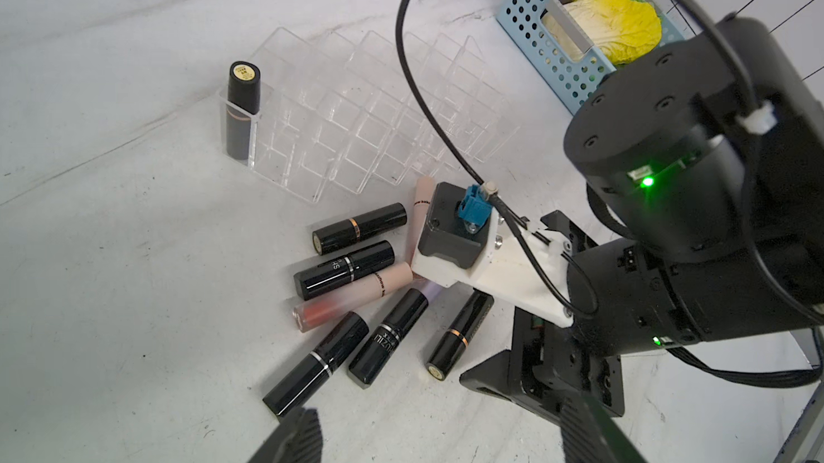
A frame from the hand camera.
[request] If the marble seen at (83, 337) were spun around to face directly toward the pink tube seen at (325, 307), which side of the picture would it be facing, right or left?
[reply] right
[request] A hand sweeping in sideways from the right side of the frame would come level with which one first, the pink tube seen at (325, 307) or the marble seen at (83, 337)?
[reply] the pink tube
